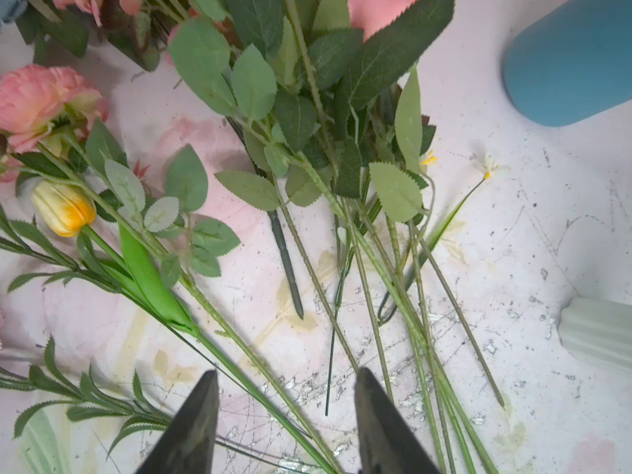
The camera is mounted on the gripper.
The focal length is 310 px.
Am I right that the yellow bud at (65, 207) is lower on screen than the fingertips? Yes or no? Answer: No.
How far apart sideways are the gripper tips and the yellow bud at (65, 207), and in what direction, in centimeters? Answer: Left 16.2 cm.
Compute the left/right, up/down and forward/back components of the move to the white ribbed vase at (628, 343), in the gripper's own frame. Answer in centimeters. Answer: Right 27.4 cm, down 11.4 cm and forward 11.6 cm.
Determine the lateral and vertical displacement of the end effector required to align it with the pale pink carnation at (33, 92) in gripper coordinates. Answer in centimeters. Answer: Left 16.3 cm and up 6.0 cm.
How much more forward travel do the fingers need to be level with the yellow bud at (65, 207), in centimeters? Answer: Roughly 14.3 cm.
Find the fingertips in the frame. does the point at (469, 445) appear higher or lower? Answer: Lower.
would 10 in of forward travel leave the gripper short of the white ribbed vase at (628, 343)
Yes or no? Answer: No.
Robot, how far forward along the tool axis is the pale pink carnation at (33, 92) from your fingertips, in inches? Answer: Roughly 5.9 in.
